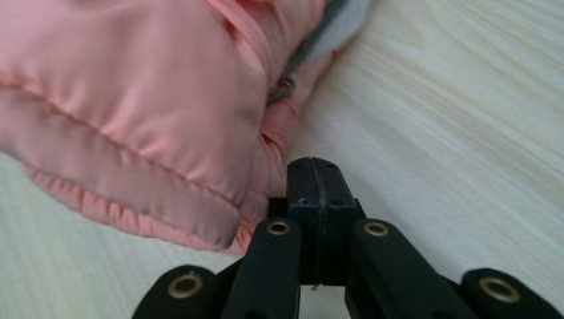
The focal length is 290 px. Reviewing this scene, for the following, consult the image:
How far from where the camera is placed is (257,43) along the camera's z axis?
0.270ft

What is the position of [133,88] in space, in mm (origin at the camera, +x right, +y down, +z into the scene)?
(-35, -17, 68)

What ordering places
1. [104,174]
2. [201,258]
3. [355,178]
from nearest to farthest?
[104,174] < [201,258] < [355,178]

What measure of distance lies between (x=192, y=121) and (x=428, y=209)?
10.2 cm

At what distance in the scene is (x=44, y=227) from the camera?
14.1 cm

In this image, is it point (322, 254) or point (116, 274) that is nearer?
point (322, 254)

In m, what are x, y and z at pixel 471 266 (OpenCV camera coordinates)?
(0.074, 0.042, 0.111)

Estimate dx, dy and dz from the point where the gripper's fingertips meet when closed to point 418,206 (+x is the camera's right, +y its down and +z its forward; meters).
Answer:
(0.049, 0.014, 0.010)

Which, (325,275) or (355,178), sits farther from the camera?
(355,178)

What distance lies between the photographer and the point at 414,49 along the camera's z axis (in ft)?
0.495

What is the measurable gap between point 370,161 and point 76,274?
0.469 feet

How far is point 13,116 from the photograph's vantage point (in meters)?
0.062

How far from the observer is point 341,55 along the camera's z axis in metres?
0.156

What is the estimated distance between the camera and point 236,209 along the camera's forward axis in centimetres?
8.2

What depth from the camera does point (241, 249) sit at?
10.3 centimetres

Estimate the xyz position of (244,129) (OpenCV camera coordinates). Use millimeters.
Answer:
(-10, -8, 81)

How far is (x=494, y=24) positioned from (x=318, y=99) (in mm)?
101

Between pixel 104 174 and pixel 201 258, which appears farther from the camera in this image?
pixel 201 258

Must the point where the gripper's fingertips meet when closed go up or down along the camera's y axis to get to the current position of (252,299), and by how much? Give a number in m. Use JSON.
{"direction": "down", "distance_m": 0.017}

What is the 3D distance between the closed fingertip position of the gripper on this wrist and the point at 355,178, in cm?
3.0

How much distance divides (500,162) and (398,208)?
49 millimetres

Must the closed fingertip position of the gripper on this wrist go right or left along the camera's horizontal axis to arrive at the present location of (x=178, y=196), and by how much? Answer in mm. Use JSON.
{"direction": "left", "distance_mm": 35}

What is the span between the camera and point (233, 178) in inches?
3.13

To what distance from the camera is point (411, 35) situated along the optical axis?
0.507ft

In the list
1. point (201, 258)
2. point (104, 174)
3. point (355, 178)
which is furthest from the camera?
point (355, 178)

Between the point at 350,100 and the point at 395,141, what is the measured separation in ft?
0.099
